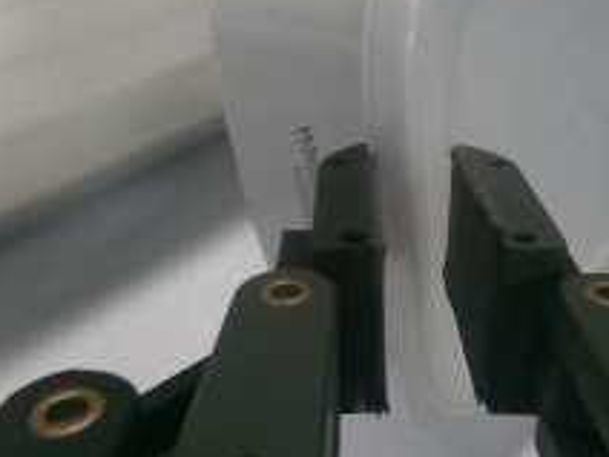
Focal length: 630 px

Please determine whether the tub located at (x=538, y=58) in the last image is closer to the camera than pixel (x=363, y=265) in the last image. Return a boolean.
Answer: False
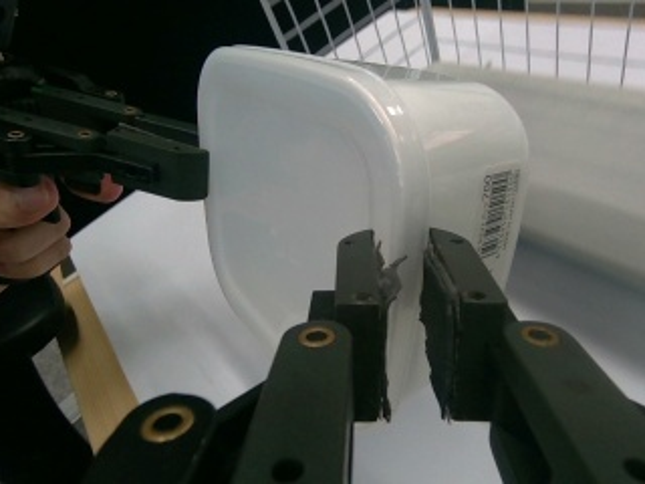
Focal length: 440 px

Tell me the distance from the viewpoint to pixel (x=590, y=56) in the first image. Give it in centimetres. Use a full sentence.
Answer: Pixel (x=590, y=56) in the first image sits 16 cm from the camera.
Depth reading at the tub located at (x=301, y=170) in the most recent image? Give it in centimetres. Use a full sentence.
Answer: The tub located at (x=301, y=170) in the most recent image sits 16 cm from the camera.
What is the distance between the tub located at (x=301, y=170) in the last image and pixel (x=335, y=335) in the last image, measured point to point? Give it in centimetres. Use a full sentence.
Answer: The segment joining the tub located at (x=301, y=170) in the last image and pixel (x=335, y=335) in the last image has a length of 10 cm.
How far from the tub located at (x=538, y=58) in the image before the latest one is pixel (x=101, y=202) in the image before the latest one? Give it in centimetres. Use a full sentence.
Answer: Measured in 3D, the distance from pixel (x=101, y=202) in the image before the latest one to the tub located at (x=538, y=58) in the image before the latest one is 17 cm.
